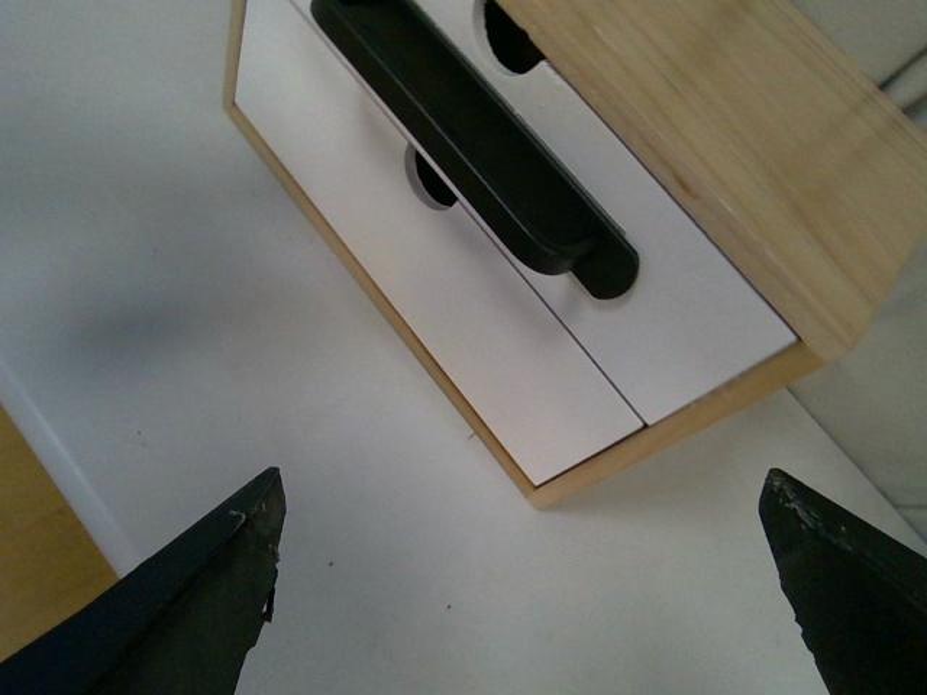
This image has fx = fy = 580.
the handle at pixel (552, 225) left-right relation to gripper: Right.
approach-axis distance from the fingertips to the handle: 138 mm.
